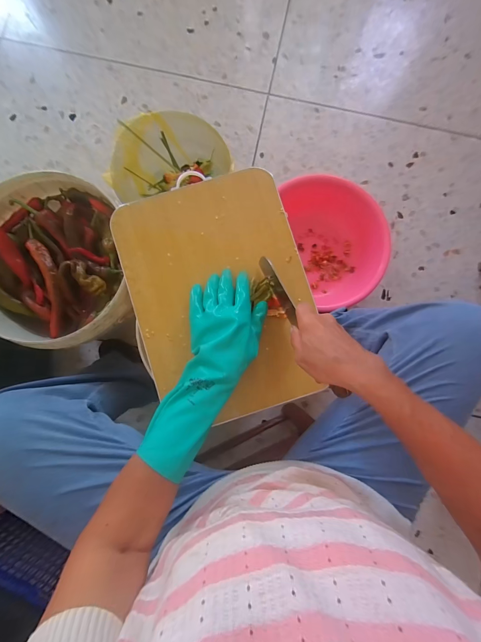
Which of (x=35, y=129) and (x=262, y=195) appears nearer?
(x=262, y=195)

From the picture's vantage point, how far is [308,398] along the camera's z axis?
0.789 meters

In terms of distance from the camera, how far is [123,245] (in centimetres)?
45.5

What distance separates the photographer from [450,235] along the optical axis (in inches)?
33.30

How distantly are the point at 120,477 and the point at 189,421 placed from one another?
0.309 ft

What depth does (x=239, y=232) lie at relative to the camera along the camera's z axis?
0.462 metres

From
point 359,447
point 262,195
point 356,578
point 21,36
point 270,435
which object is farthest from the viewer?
point 21,36

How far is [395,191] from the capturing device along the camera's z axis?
85.8cm

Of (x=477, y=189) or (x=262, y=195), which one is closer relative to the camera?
(x=262, y=195)

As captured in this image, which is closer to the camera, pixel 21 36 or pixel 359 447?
pixel 359 447

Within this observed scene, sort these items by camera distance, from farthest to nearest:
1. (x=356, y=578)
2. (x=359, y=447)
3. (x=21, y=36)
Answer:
(x=21, y=36)
(x=359, y=447)
(x=356, y=578)

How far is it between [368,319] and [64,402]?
540 millimetres

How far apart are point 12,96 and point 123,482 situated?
118.5 centimetres

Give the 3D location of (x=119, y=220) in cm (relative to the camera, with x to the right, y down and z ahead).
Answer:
(-20.4, -16.9, 45.6)

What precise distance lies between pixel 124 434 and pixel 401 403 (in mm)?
396

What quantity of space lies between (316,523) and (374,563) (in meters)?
0.045

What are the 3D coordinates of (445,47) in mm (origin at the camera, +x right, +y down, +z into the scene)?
(690, -919, 909)

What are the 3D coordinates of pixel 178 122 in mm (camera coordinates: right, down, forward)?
(-134, -431, 587)

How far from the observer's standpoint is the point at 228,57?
87.8 cm

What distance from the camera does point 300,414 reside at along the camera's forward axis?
0.773 meters

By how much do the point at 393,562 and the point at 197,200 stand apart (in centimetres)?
50.3

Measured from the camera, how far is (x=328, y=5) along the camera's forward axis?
2.978ft

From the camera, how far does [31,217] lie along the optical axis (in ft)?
1.669
